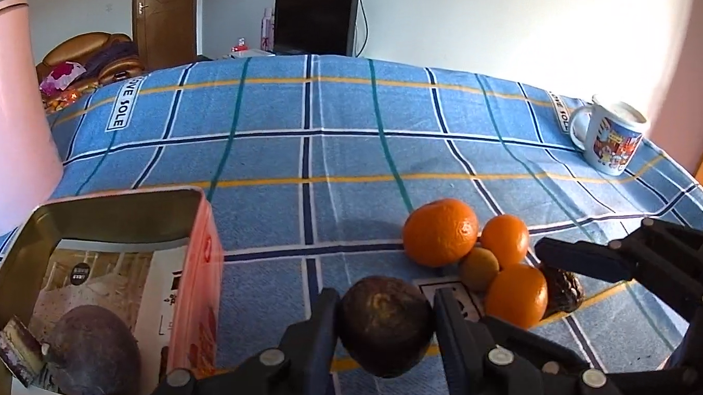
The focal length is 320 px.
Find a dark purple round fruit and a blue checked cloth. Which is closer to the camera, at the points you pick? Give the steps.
Dark purple round fruit: at (385, 317), depth ≈ 10.7 cm
Blue checked cloth: at (312, 158), depth ≈ 28.1 cm
Compare the depths: 10.7 < 28.1
Answer: dark purple round fruit
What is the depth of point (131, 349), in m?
0.10
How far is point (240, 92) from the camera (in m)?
0.31
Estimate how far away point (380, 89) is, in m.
0.36
